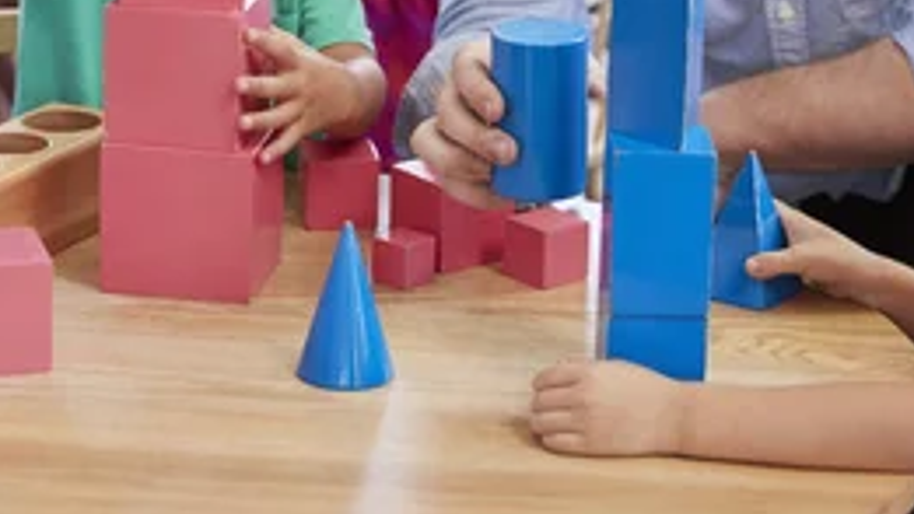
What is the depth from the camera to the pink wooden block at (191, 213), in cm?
183.5
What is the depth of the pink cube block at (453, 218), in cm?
193.2
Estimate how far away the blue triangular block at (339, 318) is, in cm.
171.8
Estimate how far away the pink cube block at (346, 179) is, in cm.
197.9
